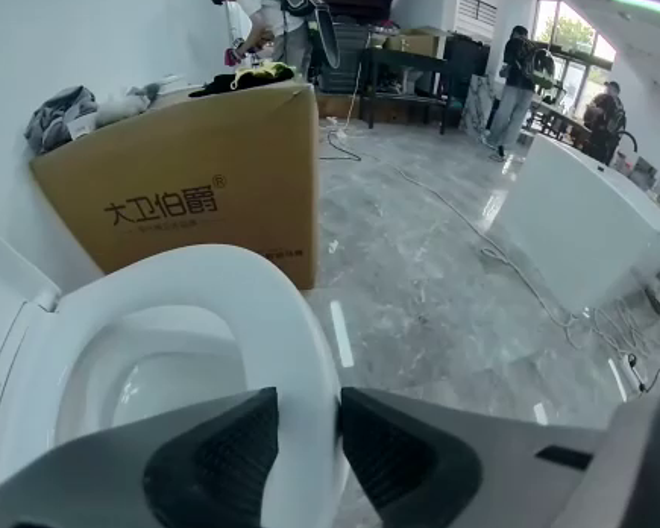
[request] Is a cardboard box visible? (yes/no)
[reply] Yes.
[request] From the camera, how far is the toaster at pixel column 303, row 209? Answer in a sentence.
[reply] I can't see the toaster here.
